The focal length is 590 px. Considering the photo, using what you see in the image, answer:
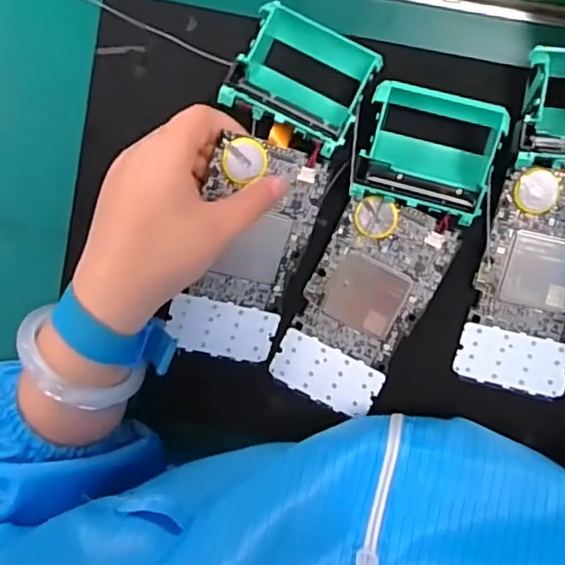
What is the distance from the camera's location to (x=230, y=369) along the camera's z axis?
1.262 feet

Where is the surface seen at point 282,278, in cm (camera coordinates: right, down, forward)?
(0.0, -0.2, 35.1)

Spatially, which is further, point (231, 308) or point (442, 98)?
point (231, 308)

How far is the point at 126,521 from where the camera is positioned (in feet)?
0.94

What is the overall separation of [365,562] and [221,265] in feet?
0.56

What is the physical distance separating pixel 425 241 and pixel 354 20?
13.7 centimetres

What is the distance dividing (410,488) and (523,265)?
0.14 metres

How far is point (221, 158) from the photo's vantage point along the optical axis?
317 millimetres

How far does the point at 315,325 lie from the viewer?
35.9cm

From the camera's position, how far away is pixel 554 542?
0.28 meters

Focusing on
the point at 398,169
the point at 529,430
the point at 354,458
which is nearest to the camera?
the point at 354,458

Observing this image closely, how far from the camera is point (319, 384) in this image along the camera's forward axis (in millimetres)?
364

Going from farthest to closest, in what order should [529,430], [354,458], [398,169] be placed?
[529,430] → [398,169] → [354,458]

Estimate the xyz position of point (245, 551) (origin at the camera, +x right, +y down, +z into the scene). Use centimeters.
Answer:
(-1.6, 11.7, 25.7)

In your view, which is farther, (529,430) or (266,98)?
(529,430)

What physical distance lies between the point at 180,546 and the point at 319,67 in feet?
0.87

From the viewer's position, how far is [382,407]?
14.24 inches

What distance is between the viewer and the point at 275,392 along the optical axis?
0.37 meters

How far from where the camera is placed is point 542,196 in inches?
12.94

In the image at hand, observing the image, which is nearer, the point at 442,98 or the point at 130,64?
the point at 442,98

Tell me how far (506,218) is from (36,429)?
11.21 inches

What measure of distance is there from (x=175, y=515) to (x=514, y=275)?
0.23 meters

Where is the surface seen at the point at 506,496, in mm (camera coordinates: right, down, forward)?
(111, 106, 294)
